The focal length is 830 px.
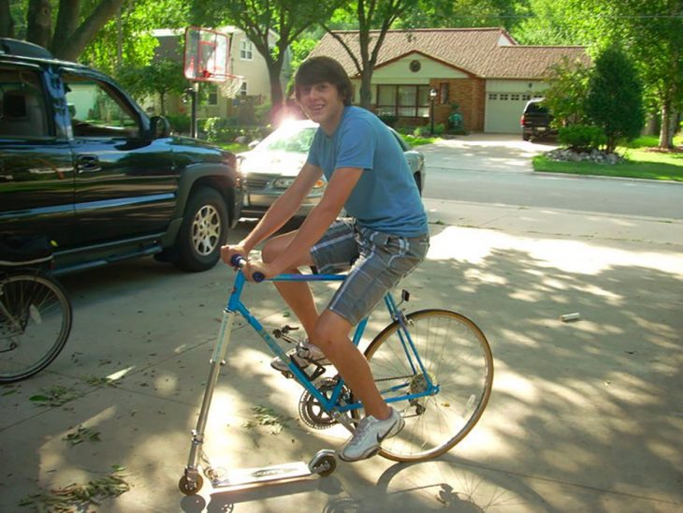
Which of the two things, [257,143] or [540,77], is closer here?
[257,143]

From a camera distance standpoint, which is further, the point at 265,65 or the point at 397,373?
the point at 265,65

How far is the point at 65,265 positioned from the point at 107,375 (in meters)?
1.82

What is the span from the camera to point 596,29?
112 feet

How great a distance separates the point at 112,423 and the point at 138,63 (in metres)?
44.8

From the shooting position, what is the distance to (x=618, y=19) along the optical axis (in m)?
32.5

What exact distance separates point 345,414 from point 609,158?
23.7m

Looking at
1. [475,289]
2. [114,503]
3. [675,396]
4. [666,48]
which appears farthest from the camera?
[666,48]

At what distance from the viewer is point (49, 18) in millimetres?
11711

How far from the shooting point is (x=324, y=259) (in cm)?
401

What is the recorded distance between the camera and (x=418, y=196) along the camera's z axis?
4.00 m

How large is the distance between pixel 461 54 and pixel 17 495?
4635cm

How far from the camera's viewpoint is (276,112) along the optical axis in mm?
34469

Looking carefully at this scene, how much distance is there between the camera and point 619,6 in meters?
32.3

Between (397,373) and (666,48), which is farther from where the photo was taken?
(666,48)

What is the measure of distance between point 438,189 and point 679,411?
12291 mm

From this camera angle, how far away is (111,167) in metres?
7.10

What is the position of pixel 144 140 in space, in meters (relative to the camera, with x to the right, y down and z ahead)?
(-1.79, -1.05, 7.57)

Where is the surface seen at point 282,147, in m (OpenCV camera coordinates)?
(-0.86, -1.58, 12.03)

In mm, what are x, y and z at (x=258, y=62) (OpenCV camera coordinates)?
(-5532, -12971, 55531)

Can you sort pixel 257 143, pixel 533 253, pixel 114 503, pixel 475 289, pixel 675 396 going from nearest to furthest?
pixel 114 503
pixel 675 396
pixel 475 289
pixel 533 253
pixel 257 143

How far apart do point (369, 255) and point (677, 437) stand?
6.81 ft

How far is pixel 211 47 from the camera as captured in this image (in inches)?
606
